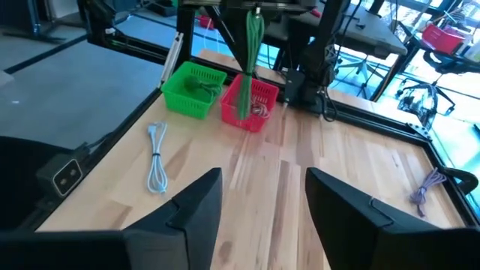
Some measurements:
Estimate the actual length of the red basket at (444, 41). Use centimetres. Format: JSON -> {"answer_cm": 27.7}
